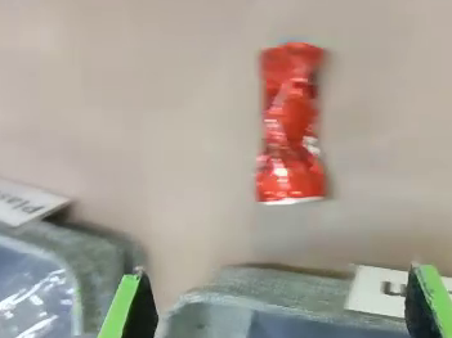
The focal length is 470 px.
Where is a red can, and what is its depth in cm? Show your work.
Pixel: (291, 138)
Edges: (292, 43), (292, 202)
Apparent span = 202 − 43 = 159 px
Physical span ≈ 11.5 cm
Depth = focal length × physical span / apparent span = 470 × 11.5 / 159 = 34.0 cm
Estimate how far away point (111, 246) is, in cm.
38.4
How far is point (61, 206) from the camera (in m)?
0.417
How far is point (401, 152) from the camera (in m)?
0.356
